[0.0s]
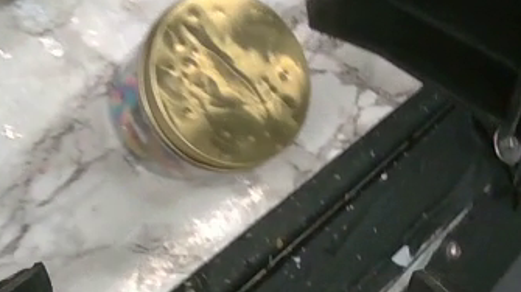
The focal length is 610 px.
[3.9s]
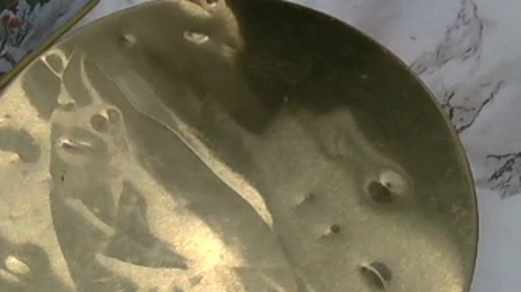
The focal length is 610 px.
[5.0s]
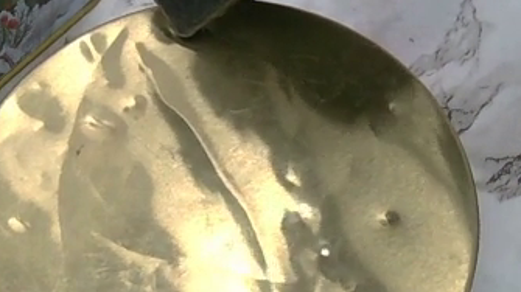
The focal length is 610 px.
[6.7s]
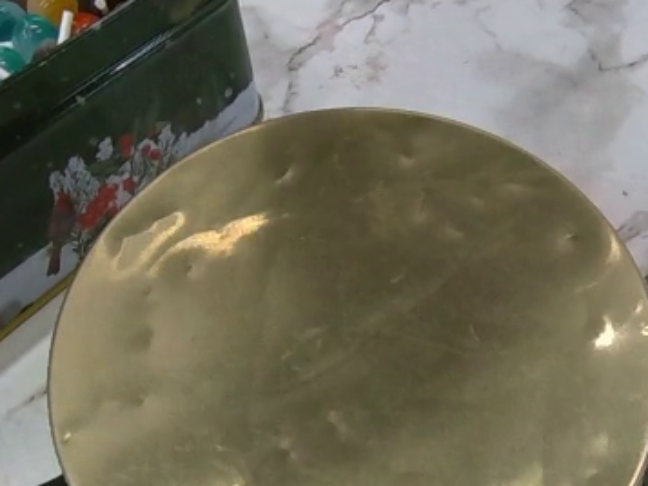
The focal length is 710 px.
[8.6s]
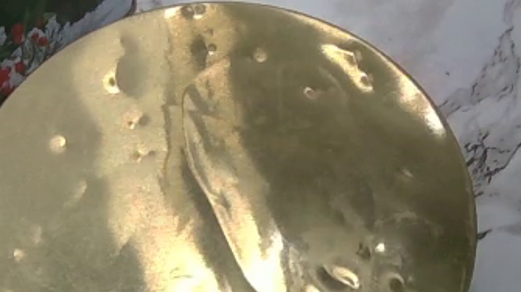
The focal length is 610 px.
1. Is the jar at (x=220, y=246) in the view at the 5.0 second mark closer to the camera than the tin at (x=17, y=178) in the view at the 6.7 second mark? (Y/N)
Y
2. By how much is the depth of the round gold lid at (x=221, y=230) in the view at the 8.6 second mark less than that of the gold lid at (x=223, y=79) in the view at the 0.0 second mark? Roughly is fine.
186 millimetres
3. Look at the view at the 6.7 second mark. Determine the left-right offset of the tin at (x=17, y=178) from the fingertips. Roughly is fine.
75 millimetres left
